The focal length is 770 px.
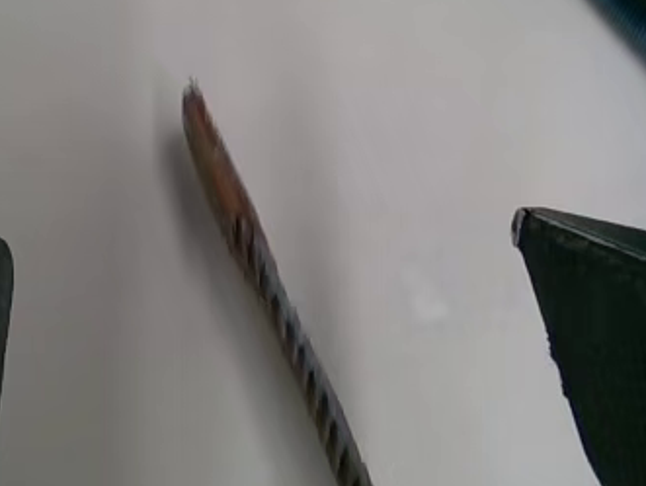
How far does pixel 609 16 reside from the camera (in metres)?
0.209

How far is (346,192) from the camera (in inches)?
6.94

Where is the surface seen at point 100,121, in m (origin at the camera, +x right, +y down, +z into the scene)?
(-0.051, -0.028, 0.169)

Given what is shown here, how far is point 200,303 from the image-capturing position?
163mm

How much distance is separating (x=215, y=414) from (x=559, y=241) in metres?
0.087

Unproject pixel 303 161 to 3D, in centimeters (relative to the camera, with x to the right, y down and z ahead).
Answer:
(-0.5, -1.9, 17.6)

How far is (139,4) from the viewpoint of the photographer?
178 mm

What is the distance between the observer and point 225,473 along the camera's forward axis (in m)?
0.154

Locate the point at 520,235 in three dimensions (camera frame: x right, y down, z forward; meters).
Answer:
(0.026, -0.001, 0.107)

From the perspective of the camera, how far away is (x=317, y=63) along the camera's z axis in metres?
0.183

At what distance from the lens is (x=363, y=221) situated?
0.175 metres

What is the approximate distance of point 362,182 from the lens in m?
0.178

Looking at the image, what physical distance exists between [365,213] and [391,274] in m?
0.015

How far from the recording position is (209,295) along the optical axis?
164 mm
